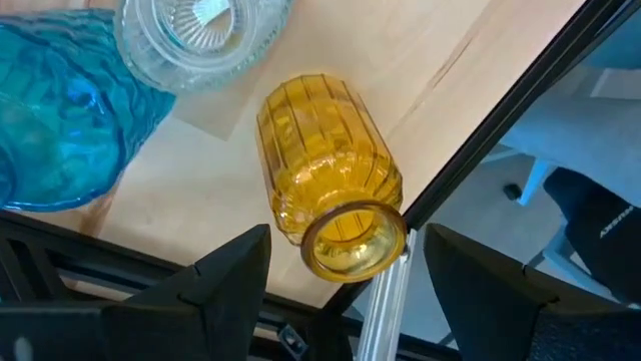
**To tow the teal vase @ (55, 119) farther from the fallen amber vase @ (326, 186), which way should the robot drag it, right or left?**
left

**If a waterline drawn on the image rose steadily from its bottom edge, which of the fallen amber vase @ (326, 186) or the teal vase @ (55, 119) would it reach last?**
the teal vase

**Sweeping the gripper from the image's left edge toward its right edge, which object does it meet first, the fallen amber vase @ (326, 186) or the teal vase @ (55, 119)?**
the teal vase

